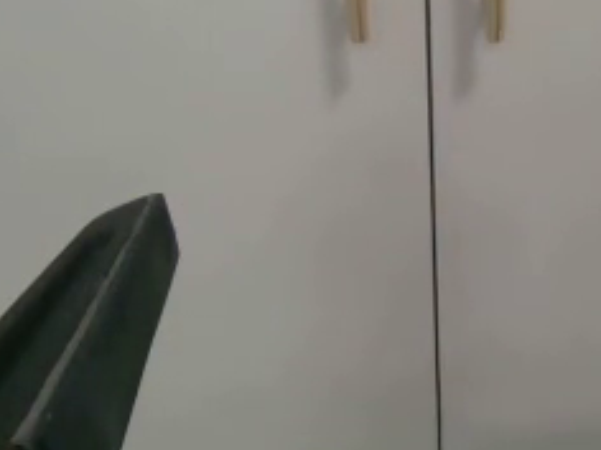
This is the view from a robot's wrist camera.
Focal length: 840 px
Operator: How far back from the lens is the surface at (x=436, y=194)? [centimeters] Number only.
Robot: 54.9
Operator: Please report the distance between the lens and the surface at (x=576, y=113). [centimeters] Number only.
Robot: 50.2
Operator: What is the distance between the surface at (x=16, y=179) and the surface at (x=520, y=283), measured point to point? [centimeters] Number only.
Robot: 35.1
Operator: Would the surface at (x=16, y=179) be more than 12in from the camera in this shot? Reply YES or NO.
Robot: YES
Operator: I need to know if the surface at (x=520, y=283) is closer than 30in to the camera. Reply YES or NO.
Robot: YES
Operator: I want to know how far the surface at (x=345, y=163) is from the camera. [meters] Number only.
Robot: 0.548
